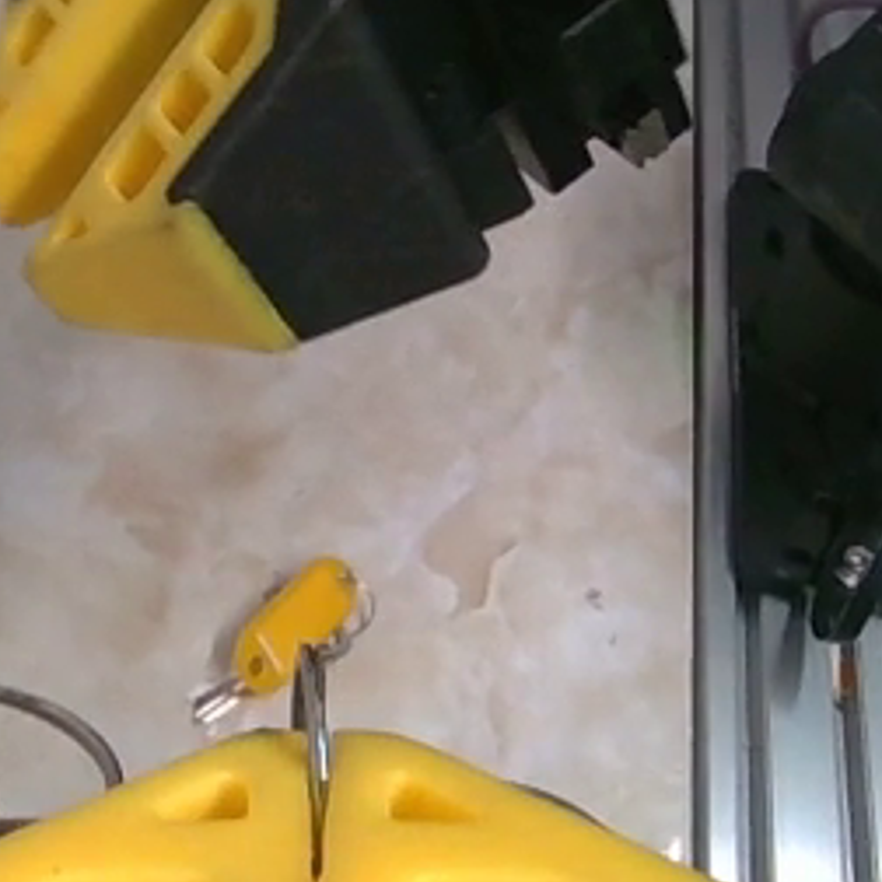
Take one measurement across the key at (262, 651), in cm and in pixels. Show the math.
Physical size ≈ 6.0 cm
Opposite edges: (193, 700), (363, 582)
Size in the image = √((363 - 193)² + (700 - 582)²) = 207 px
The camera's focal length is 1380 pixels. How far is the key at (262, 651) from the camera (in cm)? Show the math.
Depth = focal length × physical size / size in the image = 1380 × 6.0 / 207 = 40.0 cm
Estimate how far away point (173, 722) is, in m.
0.392
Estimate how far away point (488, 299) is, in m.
0.516
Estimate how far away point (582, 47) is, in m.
0.193
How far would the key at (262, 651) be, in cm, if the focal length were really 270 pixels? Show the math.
Depth = focal length × physical size / size in the image = 270 × 6.0 / 207 = 7.8 cm
